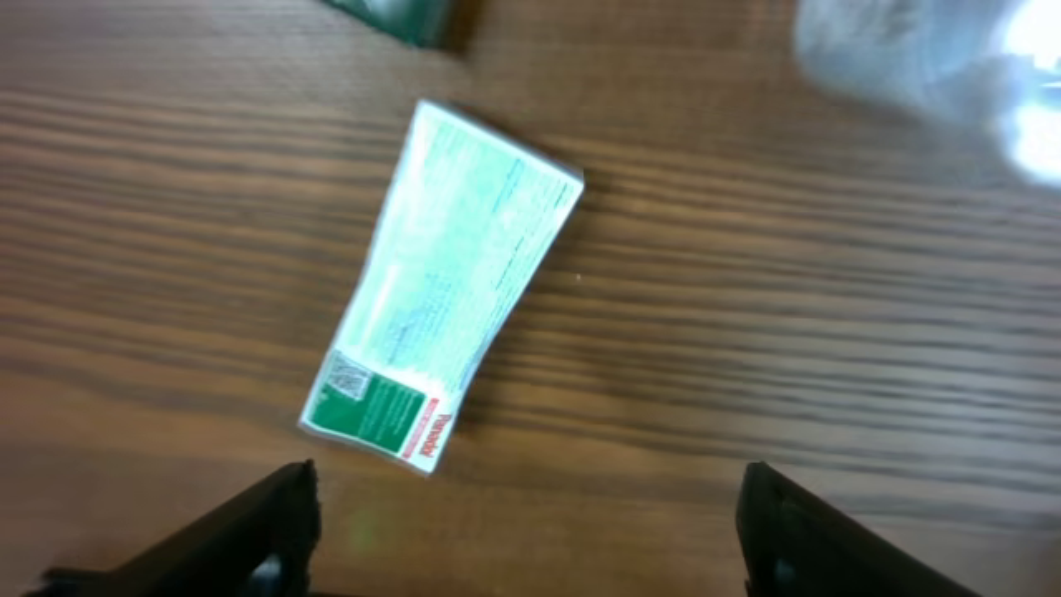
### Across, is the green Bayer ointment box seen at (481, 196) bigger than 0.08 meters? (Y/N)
N

